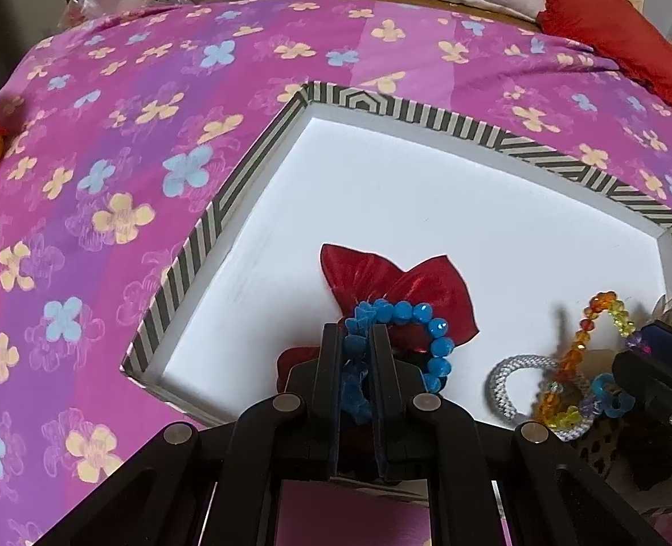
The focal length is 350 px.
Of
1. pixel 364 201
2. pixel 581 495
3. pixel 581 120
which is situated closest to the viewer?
pixel 581 495

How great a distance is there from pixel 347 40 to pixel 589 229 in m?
0.318

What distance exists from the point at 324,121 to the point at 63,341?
0.808ft

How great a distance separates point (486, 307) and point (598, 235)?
0.123m

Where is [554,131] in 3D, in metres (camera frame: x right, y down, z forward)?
(0.211, -0.134, 0.271)

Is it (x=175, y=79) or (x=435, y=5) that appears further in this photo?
(x=435, y=5)

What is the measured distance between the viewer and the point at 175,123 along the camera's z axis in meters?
0.264

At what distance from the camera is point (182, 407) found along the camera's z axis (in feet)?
0.446

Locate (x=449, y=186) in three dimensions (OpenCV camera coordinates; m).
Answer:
(0.077, -0.059, 0.226)

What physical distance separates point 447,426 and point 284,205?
17.5 centimetres

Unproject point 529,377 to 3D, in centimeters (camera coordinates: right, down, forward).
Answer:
(10.6, 5.9, 16.6)

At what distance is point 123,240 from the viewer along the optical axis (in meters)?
0.207

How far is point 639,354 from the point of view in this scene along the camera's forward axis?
9.7 cm

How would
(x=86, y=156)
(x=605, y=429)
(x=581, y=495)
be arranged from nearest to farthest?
(x=581, y=495)
(x=605, y=429)
(x=86, y=156)

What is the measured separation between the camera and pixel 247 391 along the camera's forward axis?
0.165 meters

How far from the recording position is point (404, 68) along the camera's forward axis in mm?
299

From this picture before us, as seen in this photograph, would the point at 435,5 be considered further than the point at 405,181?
Yes

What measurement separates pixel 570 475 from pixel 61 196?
0.349 metres

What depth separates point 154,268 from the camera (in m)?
0.198

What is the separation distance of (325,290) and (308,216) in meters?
0.051

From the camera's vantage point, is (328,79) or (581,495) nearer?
(581,495)

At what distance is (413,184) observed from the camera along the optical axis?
22.6 centimetres

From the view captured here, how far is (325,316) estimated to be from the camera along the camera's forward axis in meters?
0.183
